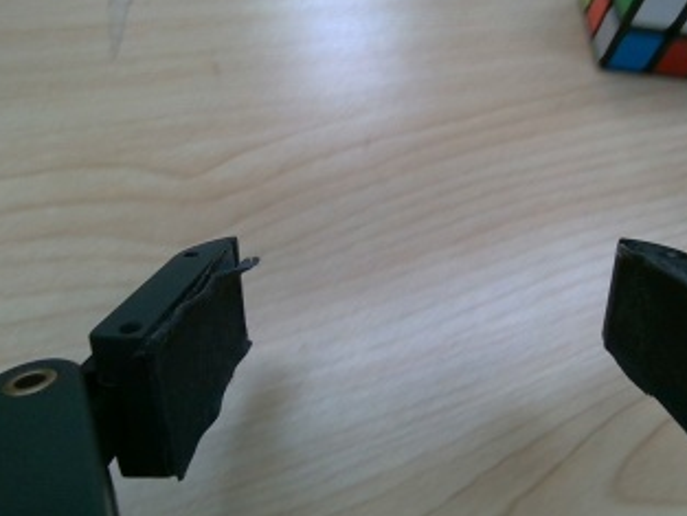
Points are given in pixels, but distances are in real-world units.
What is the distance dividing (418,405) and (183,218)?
0.086m

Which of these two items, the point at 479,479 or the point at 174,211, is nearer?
the point at 479,479

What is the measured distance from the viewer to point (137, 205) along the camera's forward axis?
147 millimetres

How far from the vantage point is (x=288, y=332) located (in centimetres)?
12.6

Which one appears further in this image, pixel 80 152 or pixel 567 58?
pixel 567 58

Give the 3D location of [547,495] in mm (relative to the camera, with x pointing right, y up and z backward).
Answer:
(47, -54, -105)

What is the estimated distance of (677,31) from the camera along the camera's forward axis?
0.544 ft

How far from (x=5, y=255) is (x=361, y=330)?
0.100 metres

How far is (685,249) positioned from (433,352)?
89 millimetres

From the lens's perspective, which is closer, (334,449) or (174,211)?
(334,449)

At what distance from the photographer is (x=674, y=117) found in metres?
0.172

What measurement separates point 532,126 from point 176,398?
15.0 cm

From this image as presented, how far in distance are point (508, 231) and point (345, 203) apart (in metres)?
0.051

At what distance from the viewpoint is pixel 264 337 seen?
0.411 feet

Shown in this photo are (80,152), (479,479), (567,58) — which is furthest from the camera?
(567,58)

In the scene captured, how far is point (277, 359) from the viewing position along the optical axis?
122 millimetres

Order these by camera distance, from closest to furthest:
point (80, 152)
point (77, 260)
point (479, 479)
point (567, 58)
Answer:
1. point (479, 479)
2. point (77, 260)
3. point (80, 152)
4. point (567, 58)

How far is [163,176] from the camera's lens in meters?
0.153

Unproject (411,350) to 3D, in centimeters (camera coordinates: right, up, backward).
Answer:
(1.8, -2.4, -12.3)

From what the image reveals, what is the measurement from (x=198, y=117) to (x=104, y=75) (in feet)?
0.138

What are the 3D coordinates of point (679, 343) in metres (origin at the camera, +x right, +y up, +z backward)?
(0.054, -0.014, -0.073)

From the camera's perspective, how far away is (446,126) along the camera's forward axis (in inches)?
6.55

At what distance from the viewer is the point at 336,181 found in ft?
0.500
